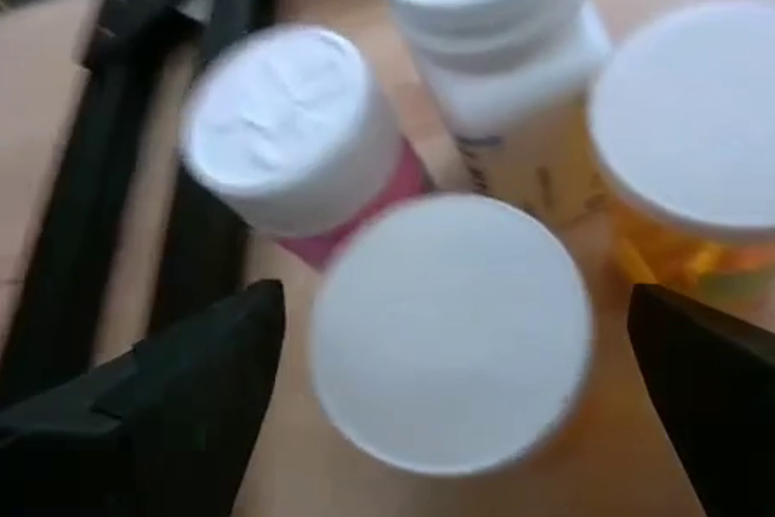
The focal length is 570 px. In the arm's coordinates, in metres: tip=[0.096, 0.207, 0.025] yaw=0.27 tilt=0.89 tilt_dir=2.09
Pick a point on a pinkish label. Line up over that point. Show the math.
Pinkish label: pixel (397, 187)
Where the gripper would land: (470, 309)
Error right in the picture ≈ -0.010 m
Error up in the picture ≈ 0.020 m
Picture right, in the arm's axes = (cos(yaw), sin(yaw)) = (cos(0.27), sin(0.27)) = (0.964, 0.267)
Picture up, in the arm's axes = (-sin(yaw), cos(yaw)) = (-0.267, 0.964)
Move = error right · picture right + error up · picture up = -0.010 · (0.964, 0.267) + 0.020 · (-0.267, 0.964) = (-0.015, 0.017) m
New position = tip + move = (0.096, 0.207) + (-0.015, 0.017) = (0.081, 0.224) m
Length of the move = √((-0.015)² + 0.017²) = 0.023 m
Lined up before moving (within 0.02 m)? 0.023 ≥ 0.02, so no
